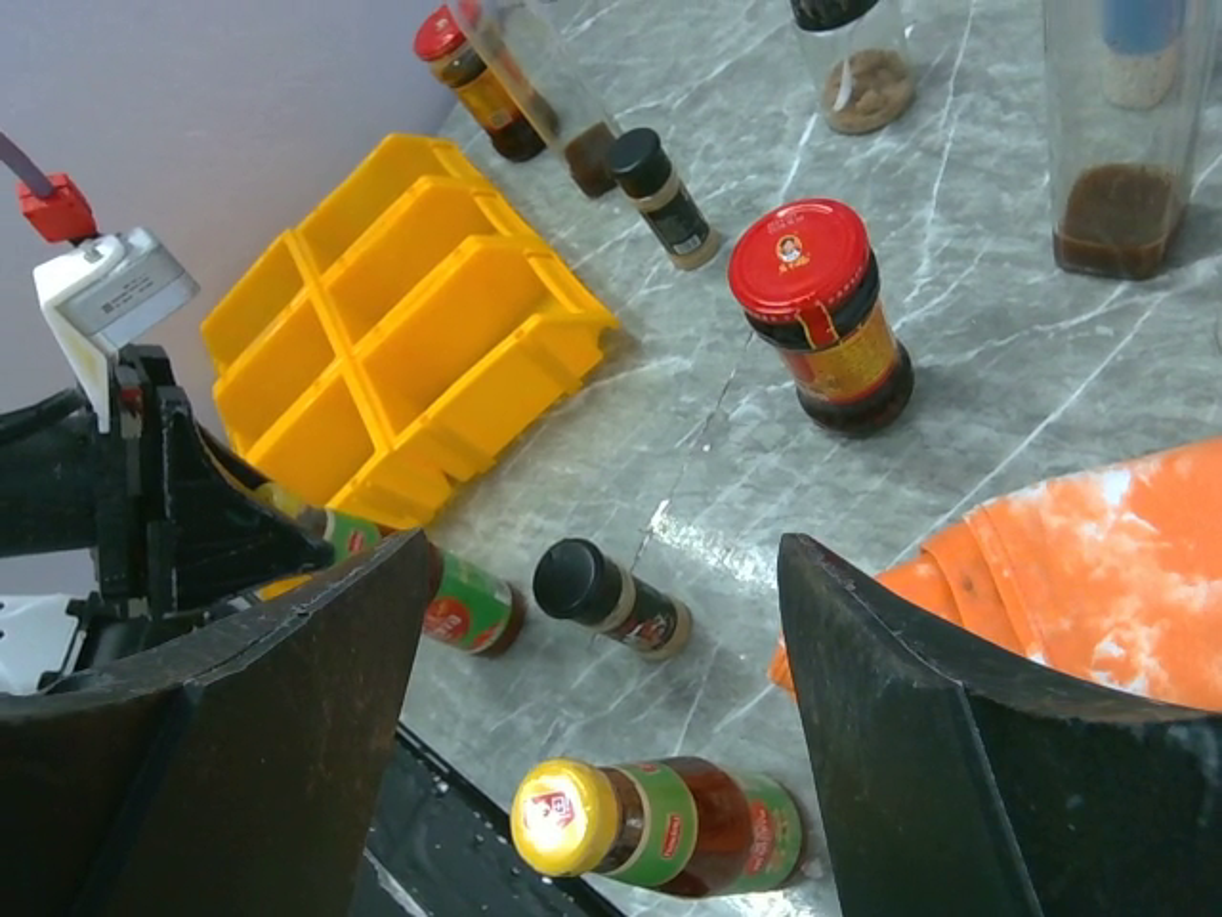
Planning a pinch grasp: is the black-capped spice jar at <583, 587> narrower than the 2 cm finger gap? no
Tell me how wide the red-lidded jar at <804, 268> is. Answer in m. ~0.05 m
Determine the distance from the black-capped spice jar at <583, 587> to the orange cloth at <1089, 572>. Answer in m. ~0.22 m
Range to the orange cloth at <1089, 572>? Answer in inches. ~13 in
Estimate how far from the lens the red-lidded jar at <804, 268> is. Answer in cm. ~34 cm
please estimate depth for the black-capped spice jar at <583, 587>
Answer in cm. ~36 cm
